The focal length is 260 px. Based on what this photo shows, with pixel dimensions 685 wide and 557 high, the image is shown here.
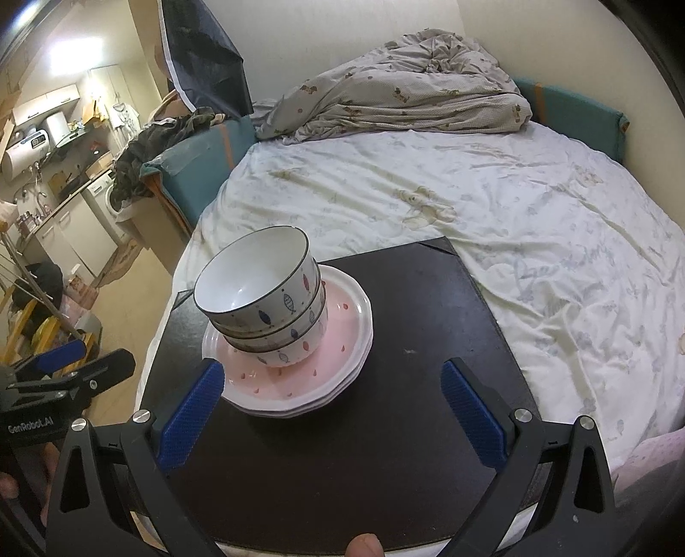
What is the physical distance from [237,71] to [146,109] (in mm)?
2656

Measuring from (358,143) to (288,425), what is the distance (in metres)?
0.885

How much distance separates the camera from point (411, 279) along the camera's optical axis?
34.4 cm

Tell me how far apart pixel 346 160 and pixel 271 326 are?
645 millimetres

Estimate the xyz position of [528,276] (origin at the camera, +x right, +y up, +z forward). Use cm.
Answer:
(26.2, 1.2, 27.8)

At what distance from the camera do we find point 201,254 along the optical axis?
51.3cm

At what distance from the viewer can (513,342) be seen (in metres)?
0.242

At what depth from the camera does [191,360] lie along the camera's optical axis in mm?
325

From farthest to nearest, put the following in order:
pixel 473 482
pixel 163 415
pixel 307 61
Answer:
1. pixel 307 61
2. pixel 473 482
3. pixel 163 415

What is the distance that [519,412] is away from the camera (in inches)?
2.47

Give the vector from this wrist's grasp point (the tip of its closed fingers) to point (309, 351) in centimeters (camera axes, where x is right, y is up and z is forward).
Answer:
(-2.2, -2.6, 11.5)

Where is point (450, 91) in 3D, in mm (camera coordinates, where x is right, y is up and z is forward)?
(461, 752, 740)

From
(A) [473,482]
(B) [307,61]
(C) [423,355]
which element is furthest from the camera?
(B) [307,61]

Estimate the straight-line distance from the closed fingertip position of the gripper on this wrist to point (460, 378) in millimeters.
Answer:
63

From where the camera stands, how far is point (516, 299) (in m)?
0.270

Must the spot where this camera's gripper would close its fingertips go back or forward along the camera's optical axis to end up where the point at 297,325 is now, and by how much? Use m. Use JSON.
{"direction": "forward", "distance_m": 0.083}

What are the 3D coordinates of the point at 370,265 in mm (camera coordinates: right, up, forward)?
(56, 29, 383)

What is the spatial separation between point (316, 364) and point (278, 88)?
1.619 meters

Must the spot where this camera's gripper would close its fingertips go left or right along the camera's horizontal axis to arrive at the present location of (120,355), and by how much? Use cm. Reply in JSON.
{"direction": "left", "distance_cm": 12.7}

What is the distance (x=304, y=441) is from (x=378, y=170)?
583 mm

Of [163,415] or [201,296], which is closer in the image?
[163,415]

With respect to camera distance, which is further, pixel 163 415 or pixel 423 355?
pixel 423 355

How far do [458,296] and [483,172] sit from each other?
15.18 inches

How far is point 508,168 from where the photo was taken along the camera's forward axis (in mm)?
496

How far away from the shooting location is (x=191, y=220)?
0.595 m

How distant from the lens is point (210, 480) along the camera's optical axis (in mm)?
204

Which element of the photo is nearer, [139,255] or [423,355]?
[423,355]
